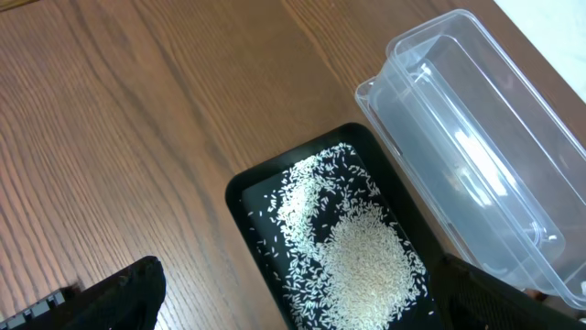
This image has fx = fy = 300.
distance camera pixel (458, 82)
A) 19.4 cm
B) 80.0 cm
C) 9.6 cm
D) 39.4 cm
D)
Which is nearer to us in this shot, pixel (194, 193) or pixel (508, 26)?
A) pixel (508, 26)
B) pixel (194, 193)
B)
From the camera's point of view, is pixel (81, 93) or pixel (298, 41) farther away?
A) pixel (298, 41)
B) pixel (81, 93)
A)
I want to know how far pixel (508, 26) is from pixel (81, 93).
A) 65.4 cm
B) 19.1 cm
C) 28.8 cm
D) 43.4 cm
A)
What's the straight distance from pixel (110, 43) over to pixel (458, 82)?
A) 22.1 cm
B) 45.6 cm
B)
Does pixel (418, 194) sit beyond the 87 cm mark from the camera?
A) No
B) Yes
A)
